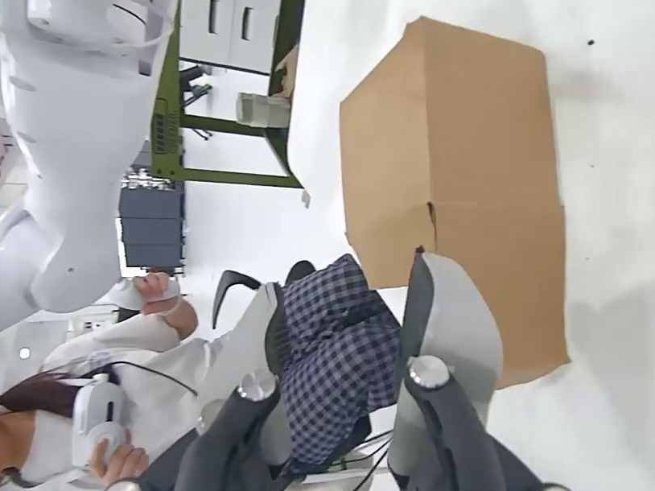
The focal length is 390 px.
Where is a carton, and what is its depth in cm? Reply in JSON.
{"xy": [458, 151], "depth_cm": 16.5}
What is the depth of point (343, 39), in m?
0.383
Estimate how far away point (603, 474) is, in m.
0.182
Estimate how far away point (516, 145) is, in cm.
17.9
